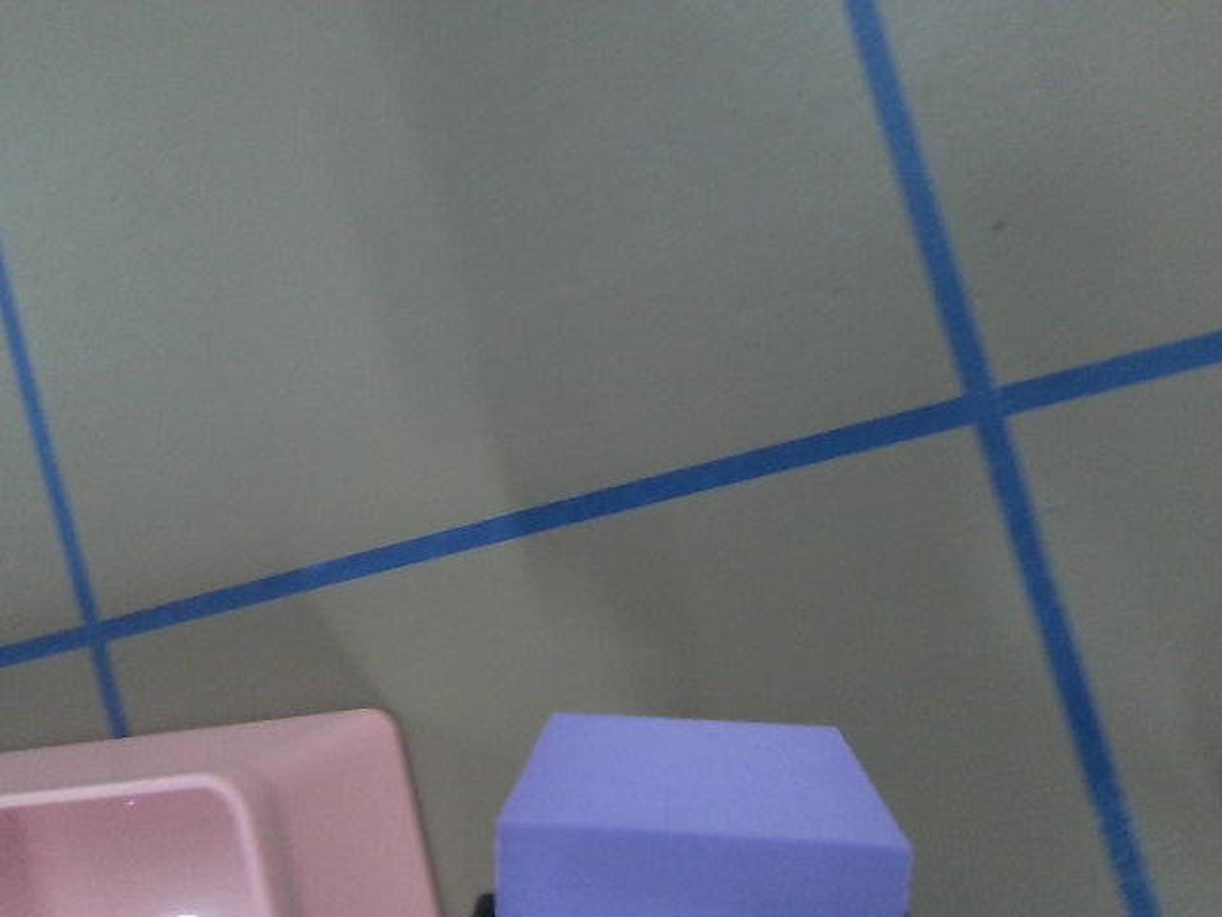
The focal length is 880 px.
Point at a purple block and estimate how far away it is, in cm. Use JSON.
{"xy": [697, 810], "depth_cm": 12.6}
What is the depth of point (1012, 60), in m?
0.29
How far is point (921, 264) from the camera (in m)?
0.30
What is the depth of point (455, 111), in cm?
34.4
